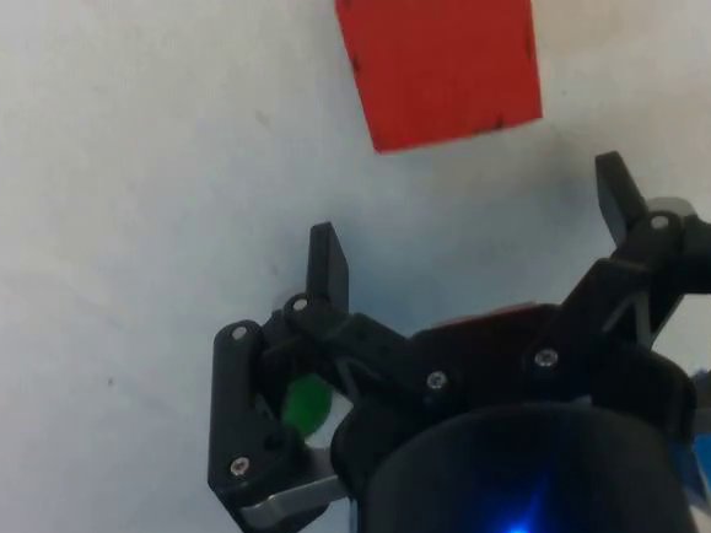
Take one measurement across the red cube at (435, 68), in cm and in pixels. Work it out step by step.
Real size ≈ 4.9 cm
Opposite edges: (354, 77), (537, 57)
Size in pixels = √((537 - 354)² + (77 - 57)²) = 184 px
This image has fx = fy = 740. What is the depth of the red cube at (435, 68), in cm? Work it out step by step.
Depth = focal length · real size / size in pixels = 740 · 4.9 / 184 = 19.7 cm
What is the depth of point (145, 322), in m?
0.336
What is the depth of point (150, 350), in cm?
34.8
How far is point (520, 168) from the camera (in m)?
0.274
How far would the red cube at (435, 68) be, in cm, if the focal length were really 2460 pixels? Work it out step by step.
Depth = focal length · real size / size in pixels = 2460 · 4.9 / 184 = 65.5 cm
